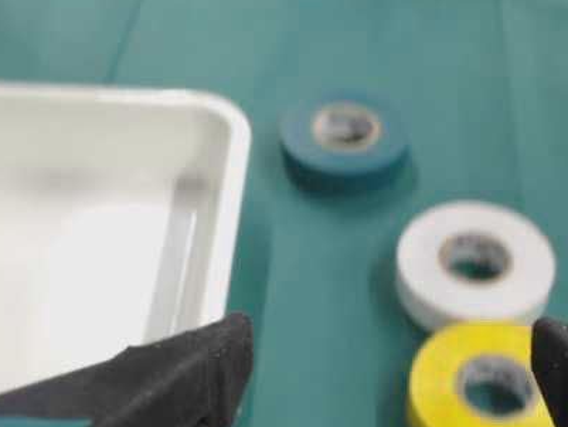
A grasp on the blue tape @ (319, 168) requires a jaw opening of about 2.6 in.
